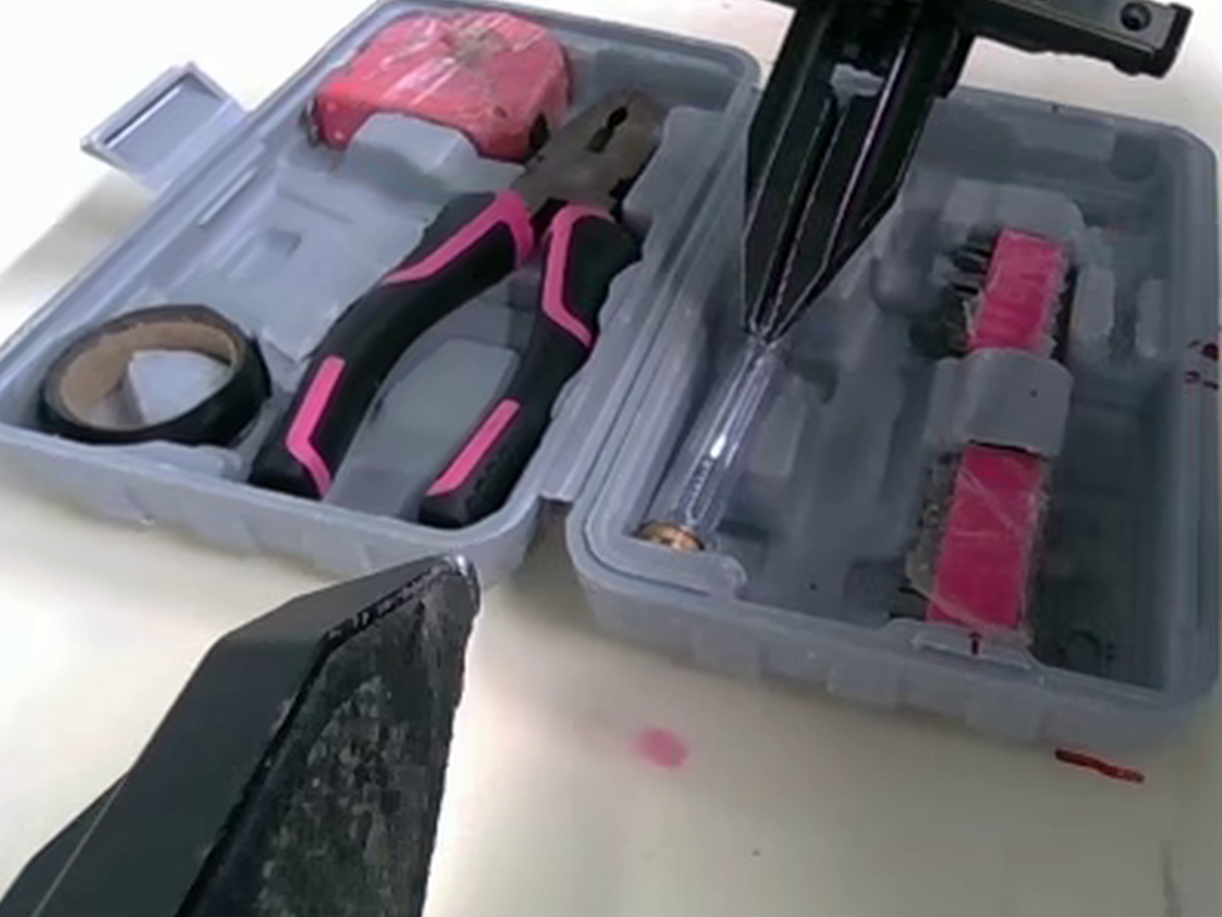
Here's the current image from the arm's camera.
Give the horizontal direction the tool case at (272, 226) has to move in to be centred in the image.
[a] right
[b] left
[a] right
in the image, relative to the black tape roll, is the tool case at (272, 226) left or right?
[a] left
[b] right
[b] right
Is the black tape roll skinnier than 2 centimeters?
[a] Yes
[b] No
[b] No
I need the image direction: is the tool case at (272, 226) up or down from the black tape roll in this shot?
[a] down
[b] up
[b] up
